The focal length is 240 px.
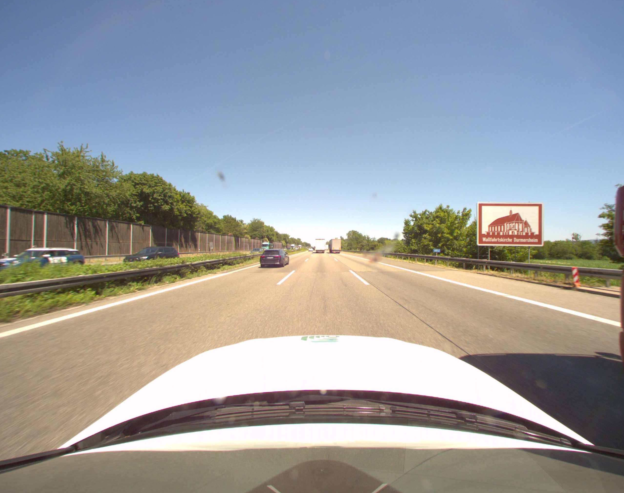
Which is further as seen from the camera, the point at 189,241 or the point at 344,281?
the point at 189,241

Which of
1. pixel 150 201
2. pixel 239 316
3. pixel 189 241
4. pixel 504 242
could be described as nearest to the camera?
pixel 239 316

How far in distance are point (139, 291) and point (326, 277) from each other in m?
7.87

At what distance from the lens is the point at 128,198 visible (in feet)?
117

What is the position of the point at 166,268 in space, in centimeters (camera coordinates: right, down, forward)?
(-691, 105, 1140)

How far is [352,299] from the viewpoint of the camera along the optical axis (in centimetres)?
698

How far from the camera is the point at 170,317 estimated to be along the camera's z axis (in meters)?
5.49

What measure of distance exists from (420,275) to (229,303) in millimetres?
9765

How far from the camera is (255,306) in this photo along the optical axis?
246 inches

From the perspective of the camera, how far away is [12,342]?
4.13m

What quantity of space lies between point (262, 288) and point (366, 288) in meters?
3.83

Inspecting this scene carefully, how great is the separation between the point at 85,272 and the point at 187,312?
182 inches

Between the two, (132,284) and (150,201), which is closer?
(132,284)

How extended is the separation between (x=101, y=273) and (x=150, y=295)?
6.60ft

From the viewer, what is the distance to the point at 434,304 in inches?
248

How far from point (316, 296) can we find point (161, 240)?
44752 mm

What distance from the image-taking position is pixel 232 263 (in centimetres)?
2069

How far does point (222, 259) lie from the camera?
1823 cm

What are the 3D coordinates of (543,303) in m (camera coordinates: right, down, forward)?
(6.07, 1.47, 6.07)

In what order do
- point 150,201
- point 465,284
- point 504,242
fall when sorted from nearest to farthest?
point 465,284 → point 504,242 → point 150,201

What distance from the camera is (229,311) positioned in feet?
18.9

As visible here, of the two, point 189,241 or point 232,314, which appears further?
point 189,241

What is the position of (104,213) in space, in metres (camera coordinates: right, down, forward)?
(-28.22, -4.44, 32.90)
